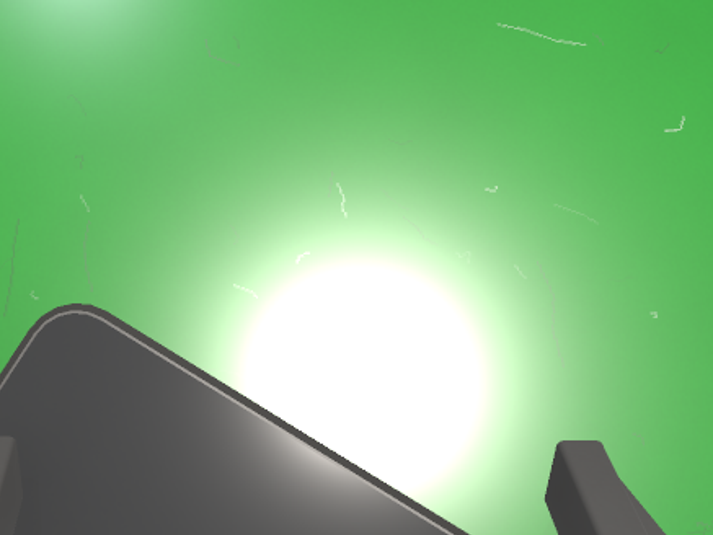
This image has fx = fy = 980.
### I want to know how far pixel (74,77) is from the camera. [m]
0.184 m

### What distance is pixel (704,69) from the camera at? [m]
0.201 m

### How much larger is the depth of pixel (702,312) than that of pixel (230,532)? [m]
0.026 m

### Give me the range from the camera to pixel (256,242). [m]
0.183 m

